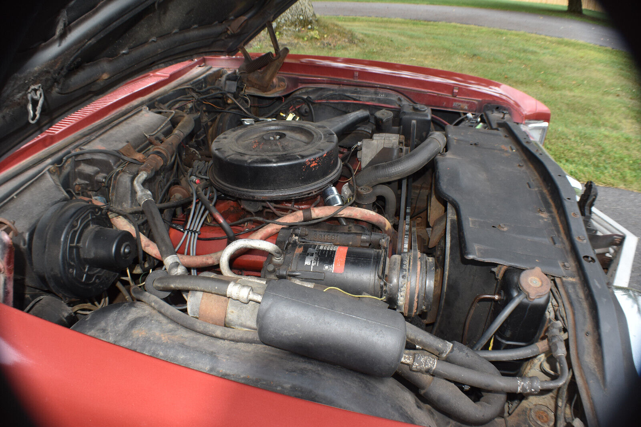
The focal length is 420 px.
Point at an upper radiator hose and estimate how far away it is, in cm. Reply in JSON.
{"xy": [403, 163], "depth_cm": 116.0}
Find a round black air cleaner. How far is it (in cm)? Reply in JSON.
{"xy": [275, 160], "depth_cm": 106.1}
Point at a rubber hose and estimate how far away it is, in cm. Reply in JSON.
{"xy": [263, 231], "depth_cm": 108.2}
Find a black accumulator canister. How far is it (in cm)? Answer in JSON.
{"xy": [331, 328], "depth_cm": 73.1}
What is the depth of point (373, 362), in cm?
72.5
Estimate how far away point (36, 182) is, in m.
0.969
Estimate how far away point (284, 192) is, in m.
1.080
